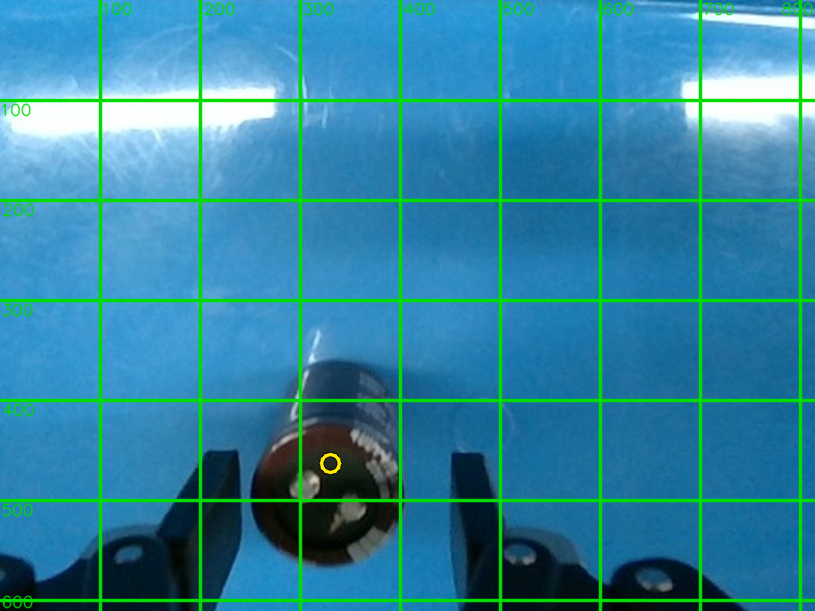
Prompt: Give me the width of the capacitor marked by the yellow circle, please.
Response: I'd put it at 2.7 cm.

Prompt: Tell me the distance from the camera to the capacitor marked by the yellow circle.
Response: Roughly 14.2 cm from the viewpoint.

